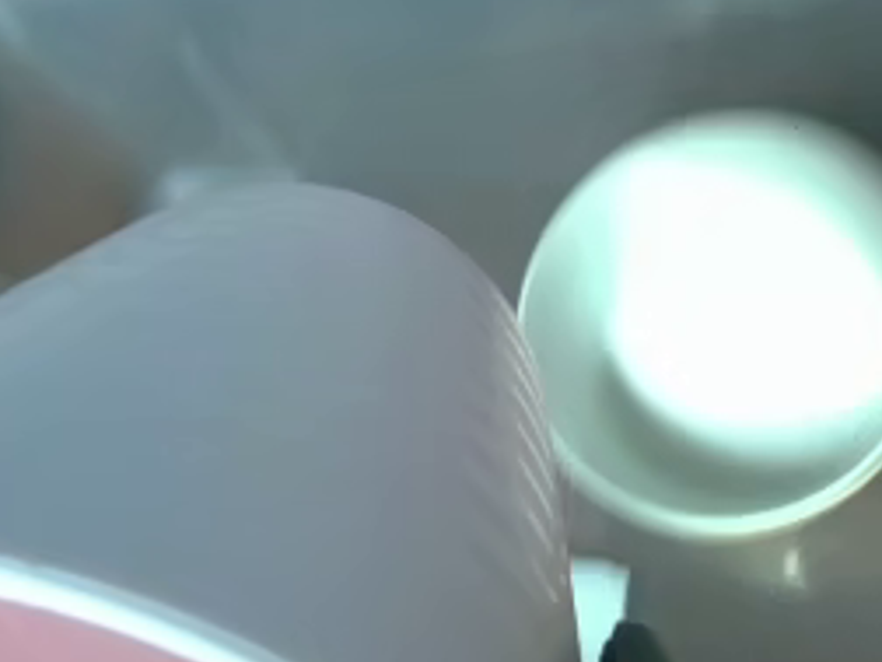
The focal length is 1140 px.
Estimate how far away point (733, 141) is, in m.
0.333
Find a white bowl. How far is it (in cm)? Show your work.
Location: (733, 292)
Endpoints: (683, 125), (796, 522)
Span in pixels = √((796 - 683)² + (522 - 125)²) = 413 px
Actual span ≈ 12.2 cm
Depth = focal length · actual span / span in pixels = 1140 · 12.2 / 413 = 33.7 cm
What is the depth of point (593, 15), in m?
0.337
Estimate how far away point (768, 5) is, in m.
0.324
